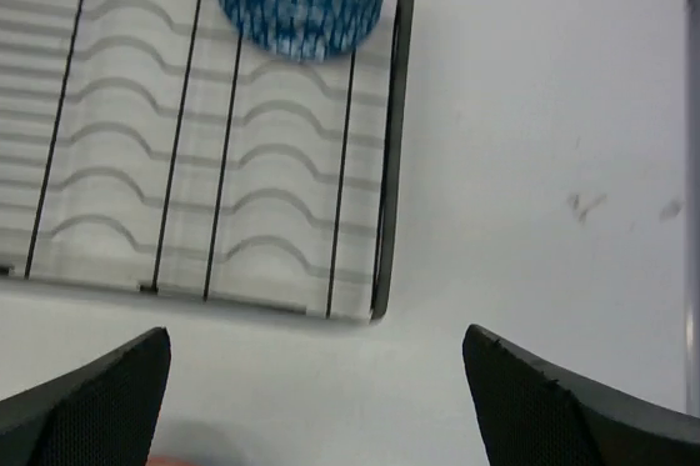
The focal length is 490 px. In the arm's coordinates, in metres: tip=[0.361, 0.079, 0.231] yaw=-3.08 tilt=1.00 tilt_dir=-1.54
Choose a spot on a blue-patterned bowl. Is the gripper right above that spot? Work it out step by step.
Blue-patterned bowl: pixel (301, 9)
Going straight down, the gripper lands at: (302, 328)
Gap right in the image ≈ -0.003 m
Gap up in the image ≈ 0.238 m
Image right, in the arm's axes = (cos(yaw), sin(yaw)) = (cos(-3.08), sin(-3.08)) = (-0.998, -0.062)
Image up, in the arm's axes = (-sin(yaw), cos(yaw)) = (0.062, -0.998)
Move = gap right * image right + gap up * image up = -0.003 * (-0.998, -0.062) + 0.238 * (0.062, -0.998) = (0.018, -0.237) m
Target = tip + move = (0.361, 0.079) + (0.018, -0.237) = (0.379, -0.158) m
Distance to move = sqrt(0.018^2 + (-0.237)^2) = 0.238 m
Lined up (within 0.02 m)? 0.238 >= 0.02, so no
